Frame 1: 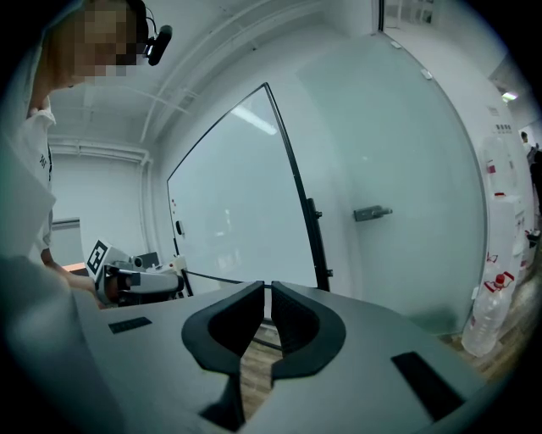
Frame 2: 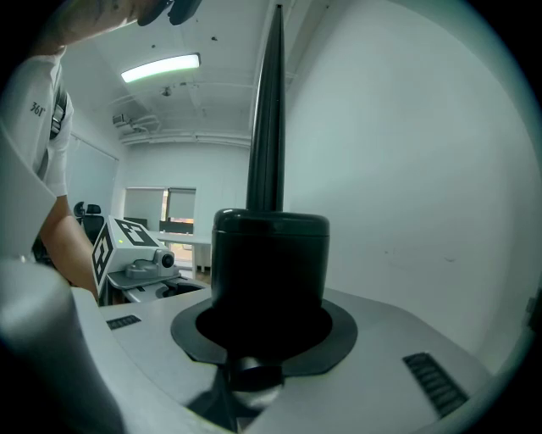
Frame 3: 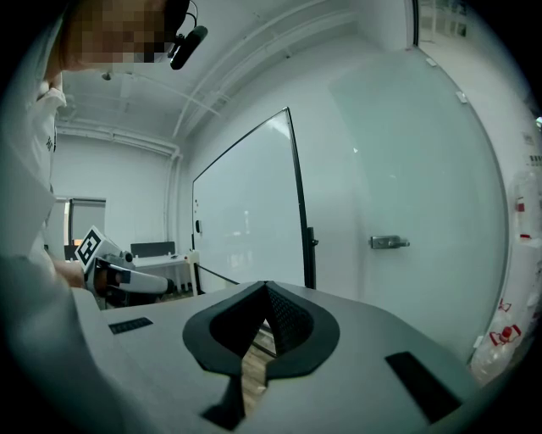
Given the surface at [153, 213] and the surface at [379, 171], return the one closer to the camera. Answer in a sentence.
Of the surface at [153, 213] and the surface at [379, 171], the camera is closer to the surface at [379, 171].
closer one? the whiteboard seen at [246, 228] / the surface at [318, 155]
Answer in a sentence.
In the comparison between the whiteboard seen at [246, 228] and the surface at [318, 155], the closer to the camera is the whiteboard seen at [246, 228].
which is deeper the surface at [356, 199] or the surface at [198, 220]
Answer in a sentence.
Of the surface at [356, 199] and the surface at [198, 220], the one sitting further away is the surface at [198, 220].
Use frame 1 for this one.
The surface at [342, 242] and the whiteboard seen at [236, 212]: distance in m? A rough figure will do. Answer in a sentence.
The surface at [342, 242] and the whiteboard seen at [236, 212] sit about 0.70 meters from each other.
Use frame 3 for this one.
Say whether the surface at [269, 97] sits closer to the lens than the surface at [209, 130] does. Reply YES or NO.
YES
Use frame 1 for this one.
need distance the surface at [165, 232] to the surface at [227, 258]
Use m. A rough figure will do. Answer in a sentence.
The 3D distance between the surface at [165, 232] and the surface at [227, 258] comes to 2.06 meters.
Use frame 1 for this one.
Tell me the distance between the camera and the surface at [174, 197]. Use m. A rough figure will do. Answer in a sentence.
In camera coordinates, the surface at [174, 197] has a depth of 0.95 meters.
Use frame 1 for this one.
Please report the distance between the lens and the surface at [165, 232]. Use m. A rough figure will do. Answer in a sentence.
The distance from the camera to the surface at [165, 232] is 1.91 meters.
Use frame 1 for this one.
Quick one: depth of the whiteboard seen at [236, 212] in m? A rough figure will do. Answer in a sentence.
The whiteboard seen at [236, 212] appears at a camera distance of 0.58 meters.
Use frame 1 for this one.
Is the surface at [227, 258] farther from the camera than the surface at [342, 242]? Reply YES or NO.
NO
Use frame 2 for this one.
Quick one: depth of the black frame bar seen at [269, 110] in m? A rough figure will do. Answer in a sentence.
The range from the camera to the black frame bar seen at [269, 110] is 0.07 meters.
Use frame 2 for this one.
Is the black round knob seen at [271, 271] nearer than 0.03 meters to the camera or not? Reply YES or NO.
NO
